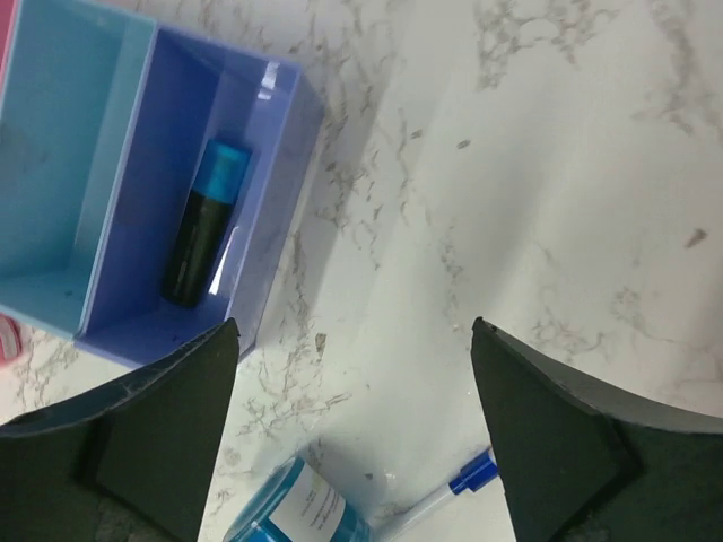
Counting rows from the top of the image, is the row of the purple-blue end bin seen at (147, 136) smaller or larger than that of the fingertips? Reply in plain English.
The row number is smaller for the purple-blue end bin seen at (147, 136).
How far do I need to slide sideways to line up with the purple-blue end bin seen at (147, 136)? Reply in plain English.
Seen from the wrist camera, the purple-blue end bin is offset from the fingertips by 0.106 m left.
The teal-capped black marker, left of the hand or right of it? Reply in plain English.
The lateral correction needed for the teal-capped black marker is to the left.
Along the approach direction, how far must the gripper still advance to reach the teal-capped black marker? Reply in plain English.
In the gripper's forward direction, the gap from the tips to the teal-capped black marker measures 0.114 m.
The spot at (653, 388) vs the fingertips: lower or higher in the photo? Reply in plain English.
The spot at (653, 388) is lower in the photo.
